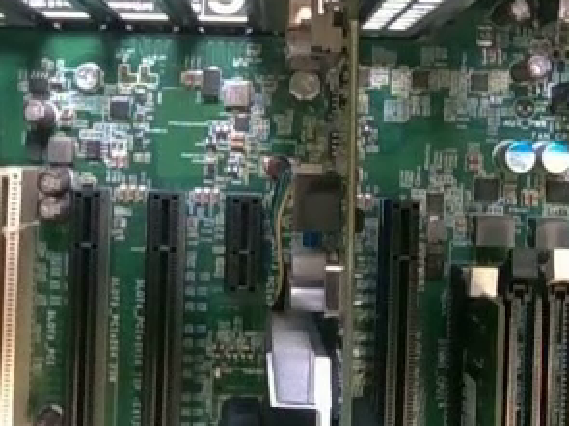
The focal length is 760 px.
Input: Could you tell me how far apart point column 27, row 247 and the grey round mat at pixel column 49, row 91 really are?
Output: Not in frame.
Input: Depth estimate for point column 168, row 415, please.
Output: 20.7 cm.
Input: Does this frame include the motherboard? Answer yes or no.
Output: Yes.
